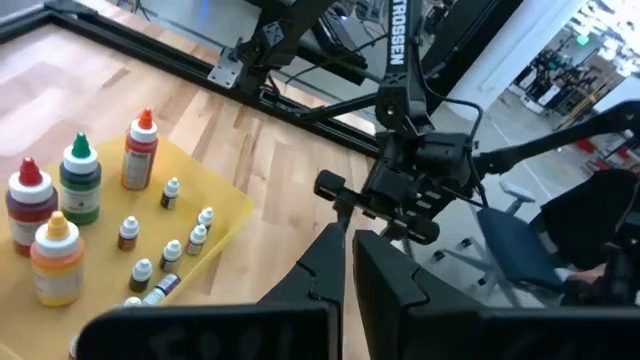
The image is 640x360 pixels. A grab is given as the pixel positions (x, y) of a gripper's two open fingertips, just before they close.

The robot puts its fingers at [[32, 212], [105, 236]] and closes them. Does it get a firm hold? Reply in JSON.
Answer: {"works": false, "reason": "slips"}

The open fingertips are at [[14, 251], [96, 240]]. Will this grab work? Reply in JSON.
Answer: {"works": true}

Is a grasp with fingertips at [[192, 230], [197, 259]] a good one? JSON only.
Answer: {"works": true}

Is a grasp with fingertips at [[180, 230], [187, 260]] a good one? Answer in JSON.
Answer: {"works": false, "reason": "slips"}

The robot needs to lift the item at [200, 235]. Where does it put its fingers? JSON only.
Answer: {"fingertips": [[189, 228], [203, 260]]}

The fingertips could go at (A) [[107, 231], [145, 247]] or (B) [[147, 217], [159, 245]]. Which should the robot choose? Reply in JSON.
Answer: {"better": "A", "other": "misses"}

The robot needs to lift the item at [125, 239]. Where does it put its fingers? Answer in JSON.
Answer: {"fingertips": [[114, 242], [140, 232]]}

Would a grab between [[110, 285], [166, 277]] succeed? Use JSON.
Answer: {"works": true}

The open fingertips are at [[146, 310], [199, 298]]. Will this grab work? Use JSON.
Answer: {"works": false, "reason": "misses"}

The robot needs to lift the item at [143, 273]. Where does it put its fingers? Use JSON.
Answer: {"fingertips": [[119, 279], [159, 282]]}

